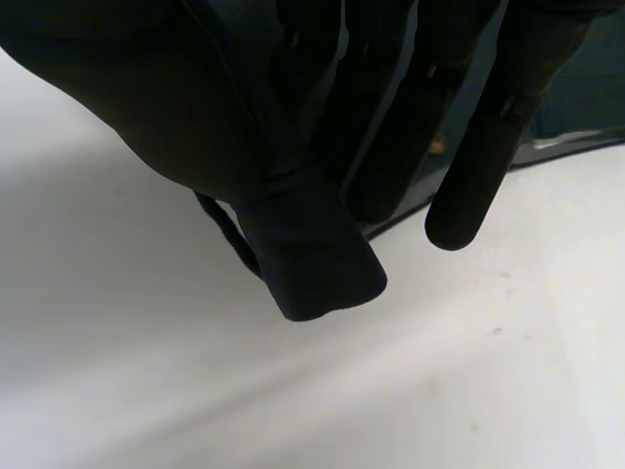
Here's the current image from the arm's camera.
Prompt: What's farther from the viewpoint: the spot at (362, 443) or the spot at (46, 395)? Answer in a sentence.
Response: Between the spot at (362, 443) and the spot at (46, 395), the more distant from the lens is the spot at (362, 443).

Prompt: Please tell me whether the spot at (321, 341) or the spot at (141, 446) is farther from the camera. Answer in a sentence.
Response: When the spot at (321, 341) and the spot at (141, 446) are compared by camera distance, the farther is the spot at (321, 341).

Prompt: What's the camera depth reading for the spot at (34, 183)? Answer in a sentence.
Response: The depth at the spot at (34, 183) is 7.0 inches.

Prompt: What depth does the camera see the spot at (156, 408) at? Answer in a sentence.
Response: From where the picture was taken, the spot at (156, 408) is about 7.3 inches away.

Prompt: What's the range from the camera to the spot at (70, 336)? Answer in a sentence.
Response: The distance between the lens and the spot at (70, 336) is 6.9 inches.

